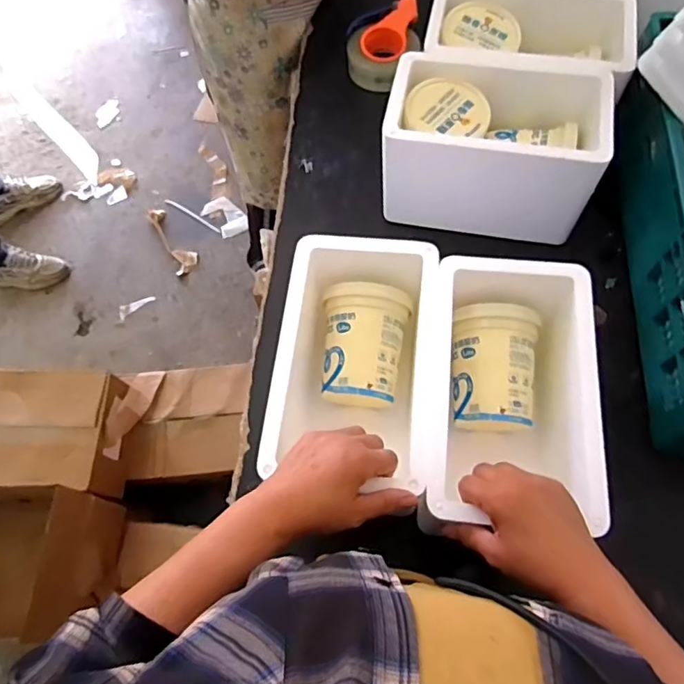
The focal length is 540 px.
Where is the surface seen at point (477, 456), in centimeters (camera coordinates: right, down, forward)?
(17.7, 14.7, 69.8)

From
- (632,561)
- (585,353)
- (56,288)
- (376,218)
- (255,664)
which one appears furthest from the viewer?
(56,288)

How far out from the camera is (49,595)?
932 mm

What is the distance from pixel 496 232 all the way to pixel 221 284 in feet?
3.658

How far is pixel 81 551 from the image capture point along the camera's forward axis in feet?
3.274

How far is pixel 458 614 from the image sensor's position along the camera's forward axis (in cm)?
31.6

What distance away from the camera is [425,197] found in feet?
2.577

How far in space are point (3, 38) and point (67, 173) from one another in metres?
0.706

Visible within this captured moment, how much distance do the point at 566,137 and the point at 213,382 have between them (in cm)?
88.9

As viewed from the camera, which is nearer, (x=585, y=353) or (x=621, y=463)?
(x=585, y=353)

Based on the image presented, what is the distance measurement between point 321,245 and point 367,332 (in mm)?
116

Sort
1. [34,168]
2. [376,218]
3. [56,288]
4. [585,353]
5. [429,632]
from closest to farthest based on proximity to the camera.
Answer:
1. [429,632]
2. [585,353]
3. [376,218]
4. [56,288]
5. [34,168]

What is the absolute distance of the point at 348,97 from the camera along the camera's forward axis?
945mm

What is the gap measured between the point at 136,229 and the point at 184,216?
165mm

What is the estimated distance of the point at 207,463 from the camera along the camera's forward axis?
1.194m

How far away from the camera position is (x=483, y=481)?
494mm

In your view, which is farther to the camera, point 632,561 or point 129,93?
point 129,93

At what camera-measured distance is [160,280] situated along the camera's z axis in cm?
174.8

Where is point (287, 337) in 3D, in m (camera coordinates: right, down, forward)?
(-0.059, -0.005, 0.581)

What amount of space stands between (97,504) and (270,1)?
99.0cm

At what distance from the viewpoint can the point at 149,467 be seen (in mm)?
1187

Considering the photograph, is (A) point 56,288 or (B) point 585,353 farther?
(A) point 56,288

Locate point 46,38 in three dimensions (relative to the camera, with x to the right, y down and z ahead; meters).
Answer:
(-1.169, -1.207, 2.133)
